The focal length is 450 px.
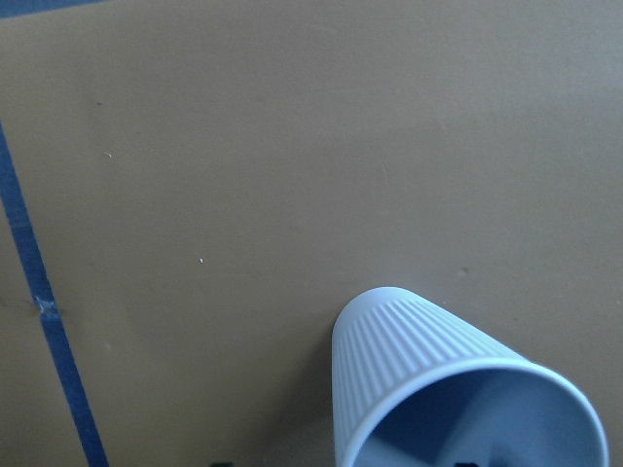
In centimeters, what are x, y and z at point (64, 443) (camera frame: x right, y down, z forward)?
(-12.4, 10.4, 22.7)

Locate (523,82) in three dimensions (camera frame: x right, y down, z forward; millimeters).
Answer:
(100, -73, 215)

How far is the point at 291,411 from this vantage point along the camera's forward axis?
0.772ft

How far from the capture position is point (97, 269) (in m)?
0.21

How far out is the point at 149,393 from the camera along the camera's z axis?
226mm

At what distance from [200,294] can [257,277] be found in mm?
29

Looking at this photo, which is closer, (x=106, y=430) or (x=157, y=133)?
(x=157, y=133)

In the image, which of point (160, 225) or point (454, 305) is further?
point (454, 305)

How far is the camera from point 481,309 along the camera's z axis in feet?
0.77

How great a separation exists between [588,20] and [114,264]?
251mm

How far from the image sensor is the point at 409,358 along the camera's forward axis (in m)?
0.15

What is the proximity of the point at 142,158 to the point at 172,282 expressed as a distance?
0.06 metres

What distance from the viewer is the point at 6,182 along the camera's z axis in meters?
0.20

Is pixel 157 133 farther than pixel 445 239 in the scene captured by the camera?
No

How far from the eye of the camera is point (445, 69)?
210mm

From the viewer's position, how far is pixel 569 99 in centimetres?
21.9

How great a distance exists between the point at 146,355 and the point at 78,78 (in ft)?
0.43

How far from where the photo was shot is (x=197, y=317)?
22.1cm

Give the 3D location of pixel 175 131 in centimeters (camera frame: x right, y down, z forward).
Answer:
(-6.1, -4.7, 20.4)

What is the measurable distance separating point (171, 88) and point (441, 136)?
0.13m
